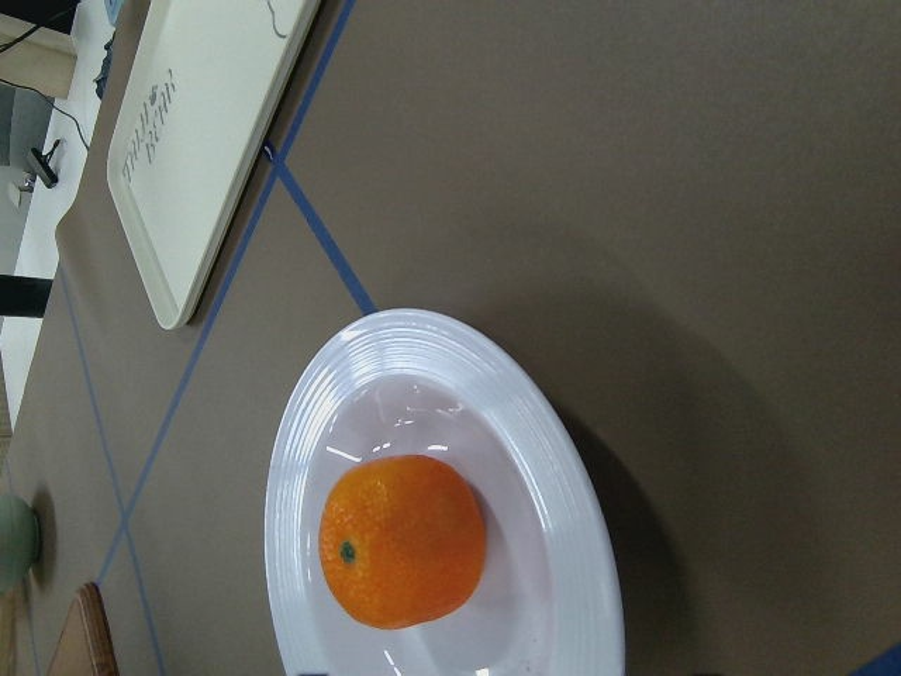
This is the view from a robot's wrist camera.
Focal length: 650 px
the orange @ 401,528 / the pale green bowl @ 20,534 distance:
817mm
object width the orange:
65mm
